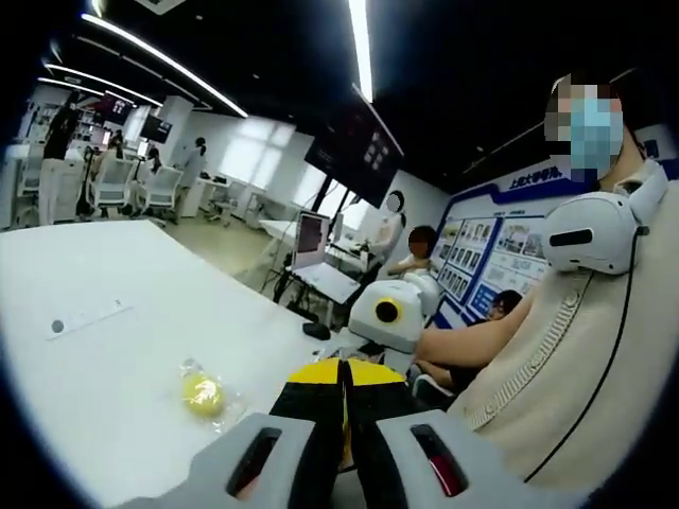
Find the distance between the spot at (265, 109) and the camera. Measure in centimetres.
From where the picture was taken, the spot at (265, 109) is about 412.8 cm away.

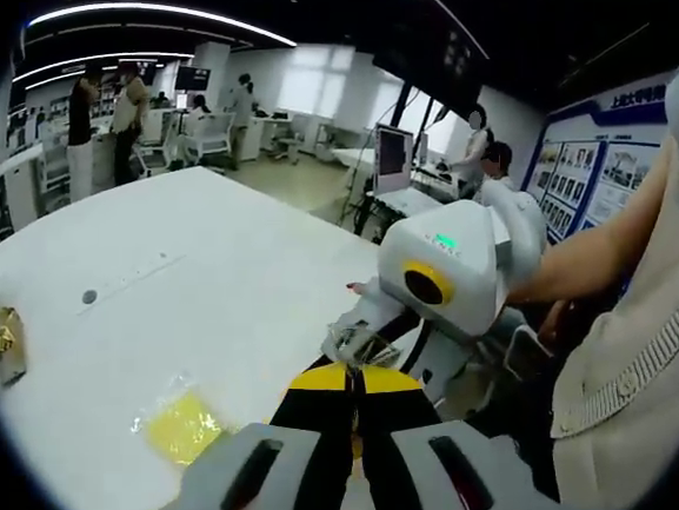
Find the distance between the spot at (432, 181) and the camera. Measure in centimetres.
From where the picture was taken, the spot at (432, 181) is about 158.6 cm away.

